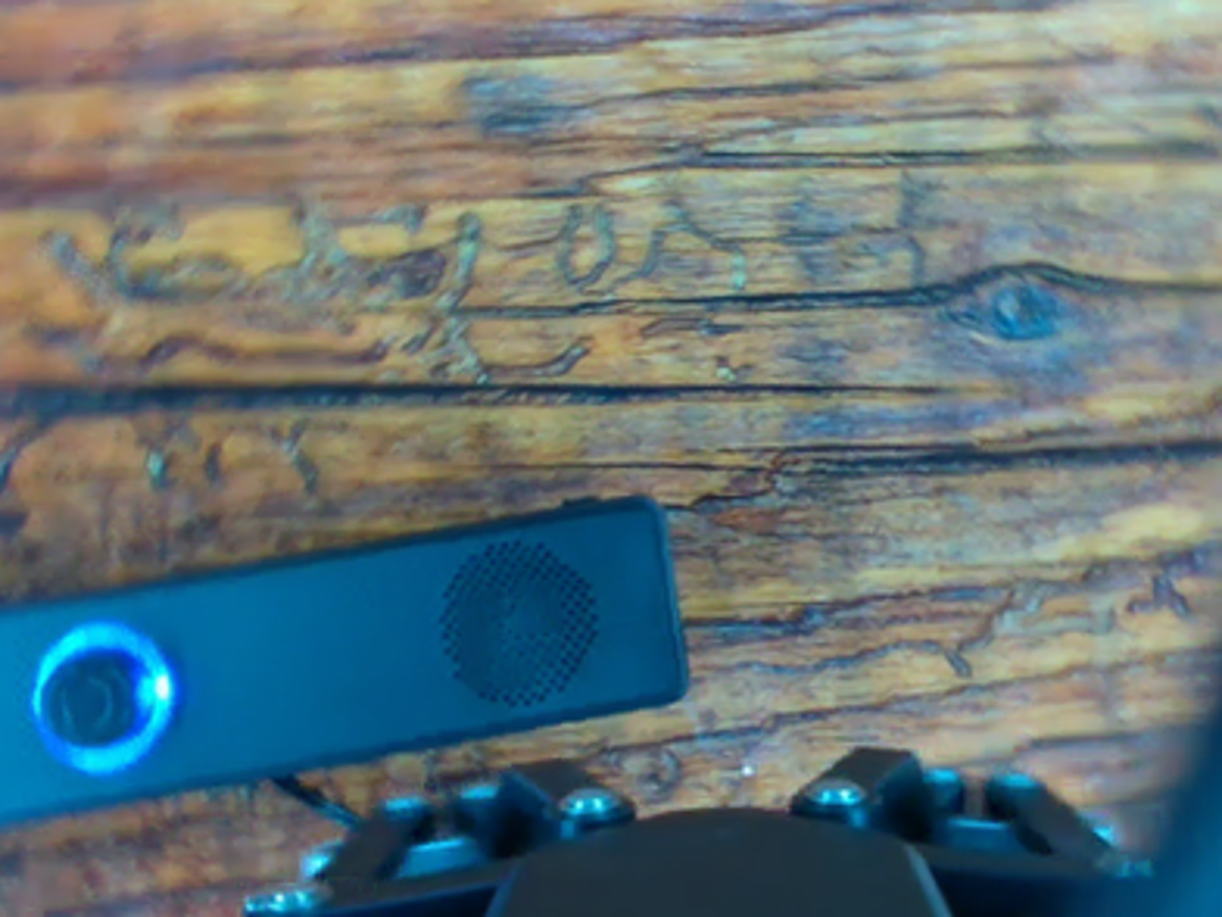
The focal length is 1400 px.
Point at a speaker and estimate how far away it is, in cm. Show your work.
Pixel: (269, 672)
Edges: (168, 581), (203, 783)
Span in the image = √((203 − 168)² + (783 − 581)²) = 205 px
Actual span ≈ 5.7 cm
Depth = focal length × actual span ÷ span in the image = 1400 × 5.7 ÷ 205 = 38.9 cm
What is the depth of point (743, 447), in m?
0.448
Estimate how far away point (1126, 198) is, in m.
0.448
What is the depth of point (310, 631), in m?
0.390
